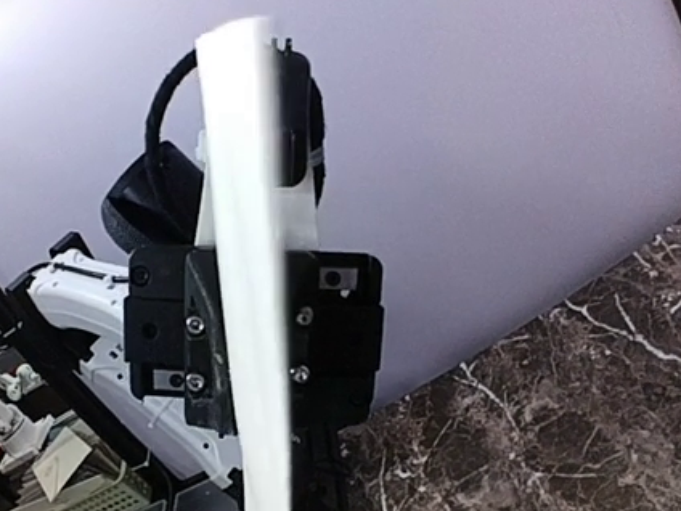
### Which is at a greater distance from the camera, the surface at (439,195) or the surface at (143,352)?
surface at (439,195)

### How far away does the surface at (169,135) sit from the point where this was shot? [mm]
606

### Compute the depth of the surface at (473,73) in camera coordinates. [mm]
619

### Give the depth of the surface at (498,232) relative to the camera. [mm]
691

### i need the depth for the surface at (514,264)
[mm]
709

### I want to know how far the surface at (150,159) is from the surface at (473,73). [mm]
463

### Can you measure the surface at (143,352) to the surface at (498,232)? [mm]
564

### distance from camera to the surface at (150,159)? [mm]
271

